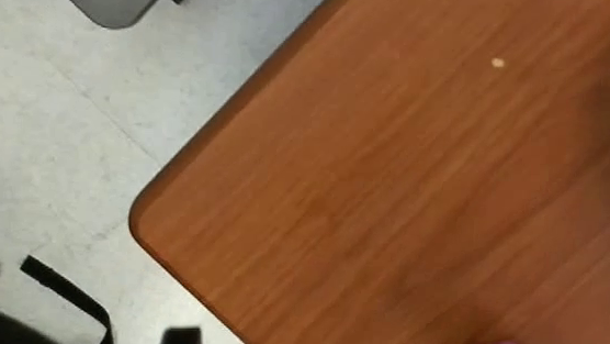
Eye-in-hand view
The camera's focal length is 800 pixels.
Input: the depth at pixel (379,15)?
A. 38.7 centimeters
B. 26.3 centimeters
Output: A
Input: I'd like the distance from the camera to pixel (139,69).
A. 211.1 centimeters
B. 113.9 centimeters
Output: B
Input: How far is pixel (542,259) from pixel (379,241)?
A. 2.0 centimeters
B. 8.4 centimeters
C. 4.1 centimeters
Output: B
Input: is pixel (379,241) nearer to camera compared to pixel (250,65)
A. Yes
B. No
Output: A
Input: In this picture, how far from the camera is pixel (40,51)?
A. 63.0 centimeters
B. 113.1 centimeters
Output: B
